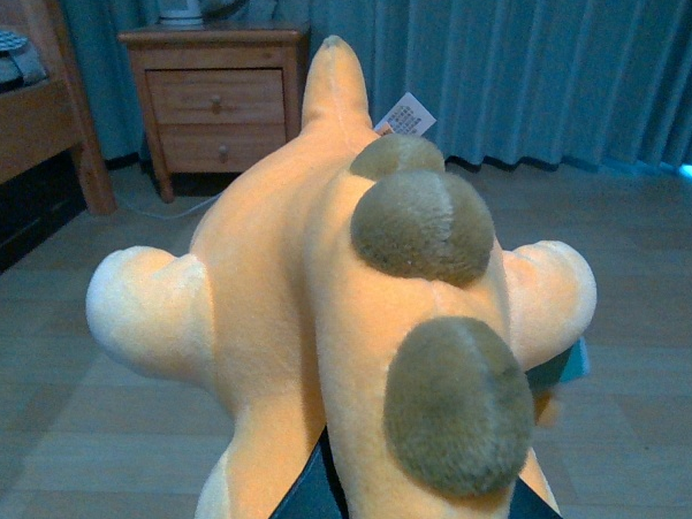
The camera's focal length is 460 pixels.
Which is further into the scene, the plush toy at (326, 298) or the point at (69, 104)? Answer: It would be the point at (69, 104).
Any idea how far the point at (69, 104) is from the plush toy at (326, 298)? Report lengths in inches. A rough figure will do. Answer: That's roughly 57 in.
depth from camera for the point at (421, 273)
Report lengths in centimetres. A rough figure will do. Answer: It's roughly 7 cm from the lens.
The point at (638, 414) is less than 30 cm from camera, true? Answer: nope
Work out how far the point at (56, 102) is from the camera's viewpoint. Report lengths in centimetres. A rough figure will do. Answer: It's about 119 cm away.
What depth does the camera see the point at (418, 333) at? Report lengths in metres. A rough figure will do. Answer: Close to 0.06 m.
